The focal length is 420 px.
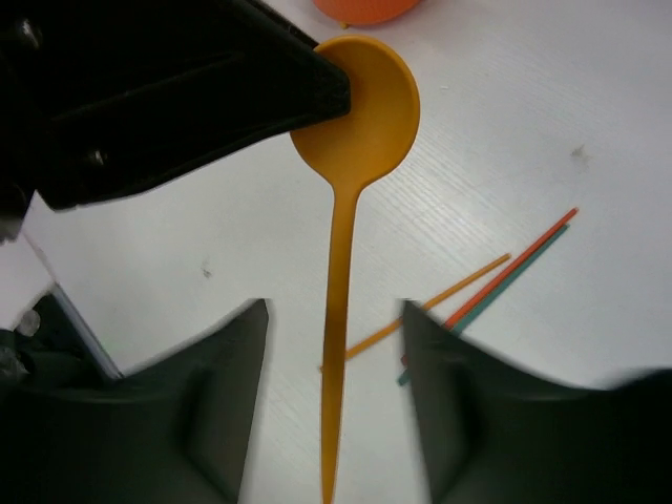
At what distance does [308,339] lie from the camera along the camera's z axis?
37.3cm

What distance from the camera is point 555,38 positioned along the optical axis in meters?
0.368

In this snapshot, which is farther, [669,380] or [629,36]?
[629,36]

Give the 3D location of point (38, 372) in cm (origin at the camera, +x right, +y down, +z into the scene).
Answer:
(-27.2, 11.3, 37.8)

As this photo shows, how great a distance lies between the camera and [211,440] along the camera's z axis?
0.086m

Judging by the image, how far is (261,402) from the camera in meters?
0.372

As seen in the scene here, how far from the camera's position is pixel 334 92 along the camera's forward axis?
11.7cm

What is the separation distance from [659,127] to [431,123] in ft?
0.595

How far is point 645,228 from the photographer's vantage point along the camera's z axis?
1.038 feet

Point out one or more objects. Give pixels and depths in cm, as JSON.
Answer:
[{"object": "spoon", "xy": [356, 114], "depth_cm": 12.7}]

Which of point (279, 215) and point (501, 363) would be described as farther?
point (279, 215)

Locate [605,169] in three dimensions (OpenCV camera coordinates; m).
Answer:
(0.222, -0.066, 0.333)

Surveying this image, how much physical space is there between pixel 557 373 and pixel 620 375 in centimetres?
4.2

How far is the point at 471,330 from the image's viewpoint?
0.336 metres

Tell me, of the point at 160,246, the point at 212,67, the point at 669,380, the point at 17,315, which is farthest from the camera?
the point at 17,315

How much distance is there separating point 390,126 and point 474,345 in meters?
0.069

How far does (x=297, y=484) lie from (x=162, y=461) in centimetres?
32.9

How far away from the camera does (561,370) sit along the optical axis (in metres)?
0.312
